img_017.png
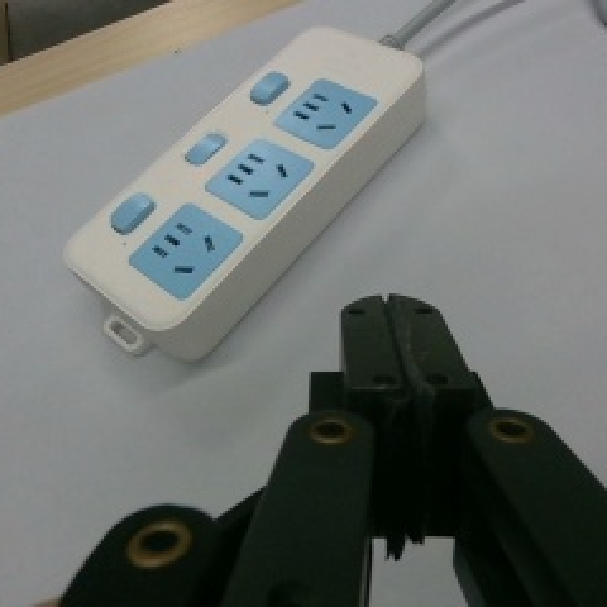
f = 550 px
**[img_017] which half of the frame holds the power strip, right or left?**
Left.

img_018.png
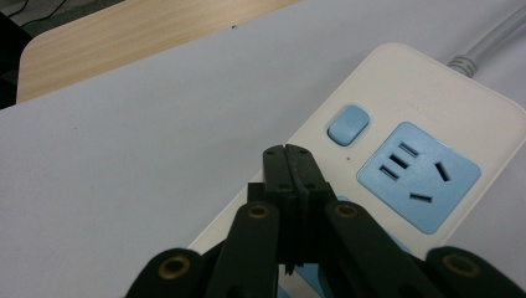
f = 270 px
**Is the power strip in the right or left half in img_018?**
Right.

